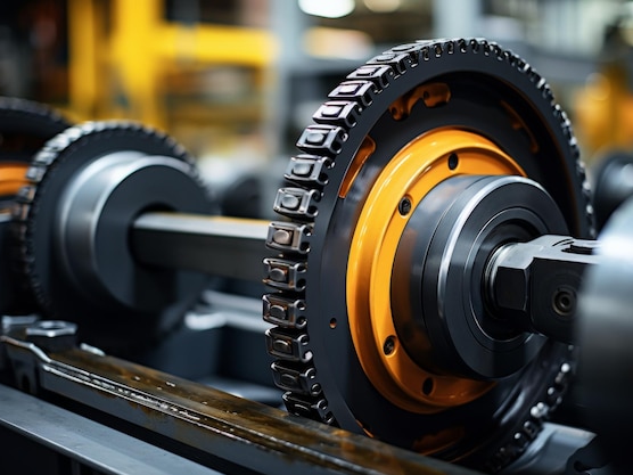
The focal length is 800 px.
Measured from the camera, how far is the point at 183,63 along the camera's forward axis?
6544 mm

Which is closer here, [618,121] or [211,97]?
[618,121]

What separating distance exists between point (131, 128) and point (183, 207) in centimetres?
20

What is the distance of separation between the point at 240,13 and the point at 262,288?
20.7 feet

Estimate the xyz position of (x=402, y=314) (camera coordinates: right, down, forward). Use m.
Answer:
(0.11, 0.10, 1.02)

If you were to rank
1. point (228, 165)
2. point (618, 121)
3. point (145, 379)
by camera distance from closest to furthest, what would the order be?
point (145, 379)
point (228, 165)
point (618, 121)

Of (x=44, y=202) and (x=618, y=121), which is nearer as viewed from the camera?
(x=44, y=202)

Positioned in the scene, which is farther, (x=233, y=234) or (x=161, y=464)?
(x=233, y=234)

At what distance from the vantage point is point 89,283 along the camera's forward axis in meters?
1.51

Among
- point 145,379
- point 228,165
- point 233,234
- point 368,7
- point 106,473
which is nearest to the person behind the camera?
point 106,473

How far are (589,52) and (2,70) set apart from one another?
459cm

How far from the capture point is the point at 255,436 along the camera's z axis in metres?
0.86

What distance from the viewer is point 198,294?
65.2 inches

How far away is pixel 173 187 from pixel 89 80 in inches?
209

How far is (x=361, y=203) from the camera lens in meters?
1.00

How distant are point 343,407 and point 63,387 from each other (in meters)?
0.41

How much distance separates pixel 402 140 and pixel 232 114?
6569 mm

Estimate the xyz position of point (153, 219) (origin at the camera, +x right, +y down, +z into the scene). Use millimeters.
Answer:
(-307, -34, 1512)

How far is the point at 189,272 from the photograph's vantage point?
1.61 metres

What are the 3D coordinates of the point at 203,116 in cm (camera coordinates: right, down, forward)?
(-104, -110, 734)

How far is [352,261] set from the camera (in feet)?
3.25

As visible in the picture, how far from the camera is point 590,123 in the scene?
6.37 m

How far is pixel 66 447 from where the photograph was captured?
0.97 m
